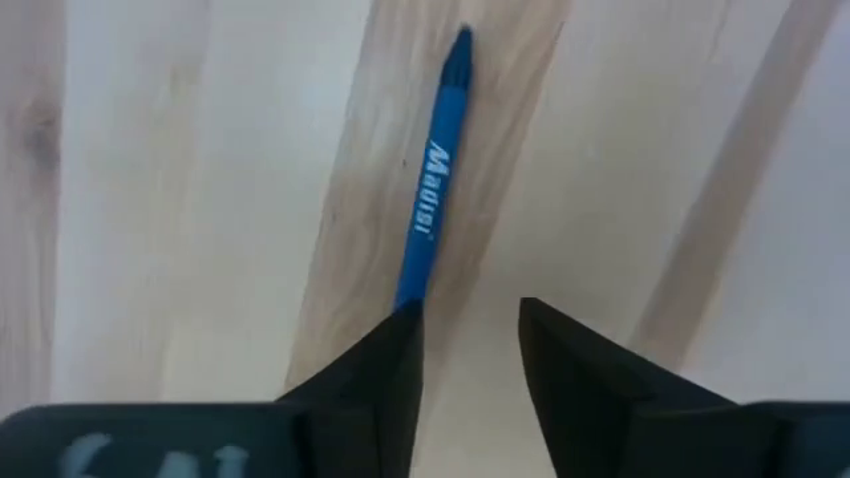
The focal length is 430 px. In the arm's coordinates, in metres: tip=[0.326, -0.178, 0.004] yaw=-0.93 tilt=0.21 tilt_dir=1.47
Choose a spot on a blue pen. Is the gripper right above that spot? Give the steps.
Blue pen: at (432, 199)
Going straight down, the gripper lands at: (472, 302)
Gap right in the picture ~ -0.011 m
Gap up in the picture ~ 0.029 m
Picture right, in the arm's axes = (cos(yaw), sin(yaw)) = (cos(-0.93), sin(-0.93)) = (0.598, -0.802)
Picture up, in the arm's axes = (-sin(yaw), cos(yaw)) = (0.802, 0.598)
Move = gap right * picture right + gap up * picture up = -0.011 * (0.598, -0.802) + 0.029 * (0.802, 0.598) = (0.017, 0.026) m
Goal = tip + move = (0.326, -0.178) + (0.017, 0.026) = (0.343, -0.152) m
Length of the move = sqrt(0.017**2 + 0.026**2) = 0.031 m
Lined up (within 0.02 m)? 0.031 >= 0.02, so no
